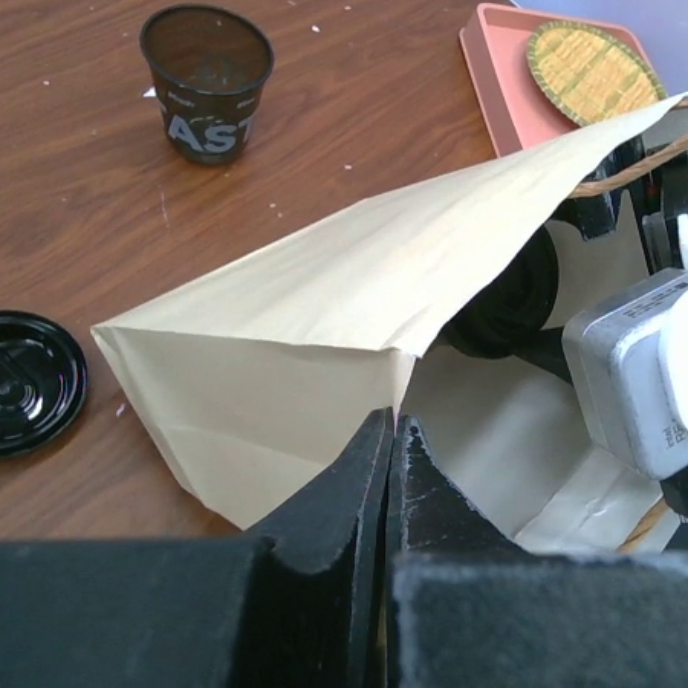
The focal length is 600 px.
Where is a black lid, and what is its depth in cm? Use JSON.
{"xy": [6, 367], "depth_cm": 35.7}
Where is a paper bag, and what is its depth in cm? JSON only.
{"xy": [251, 370], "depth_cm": 19.6}
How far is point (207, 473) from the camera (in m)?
0.271
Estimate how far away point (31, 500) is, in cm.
33.9
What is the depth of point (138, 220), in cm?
44.0
